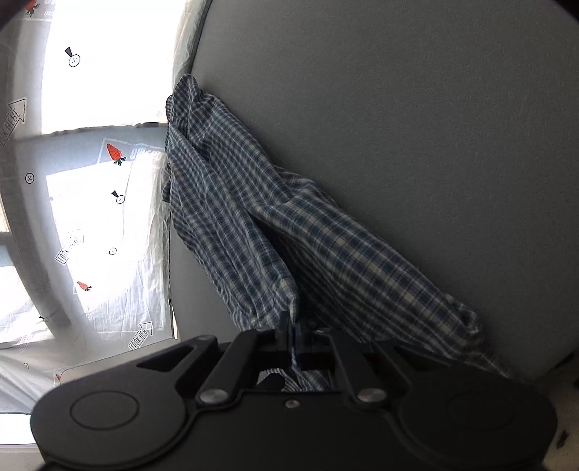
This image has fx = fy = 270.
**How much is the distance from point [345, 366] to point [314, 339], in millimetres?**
33 millimetres

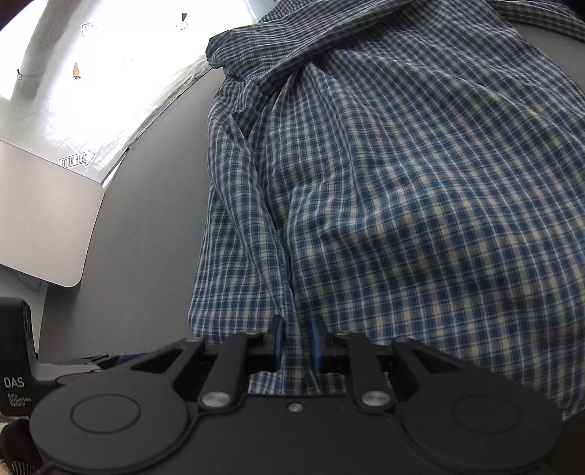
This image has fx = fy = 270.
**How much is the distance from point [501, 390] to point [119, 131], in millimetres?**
967 millimetres

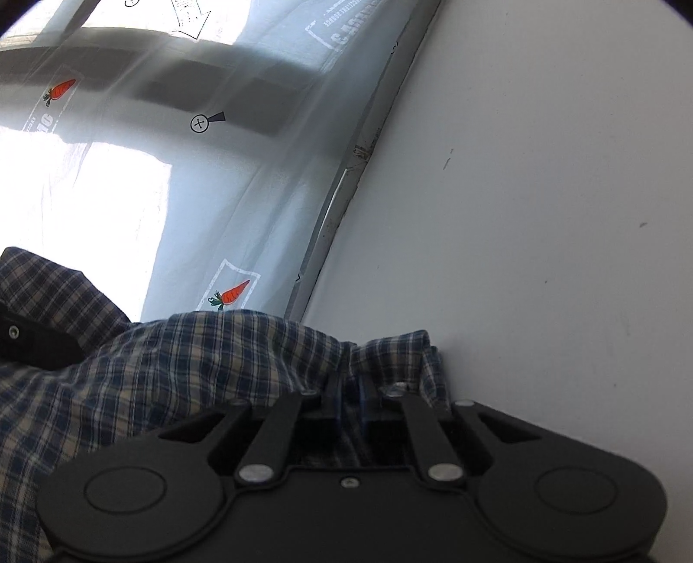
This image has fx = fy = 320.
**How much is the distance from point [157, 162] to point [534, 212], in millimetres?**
437 millimetres

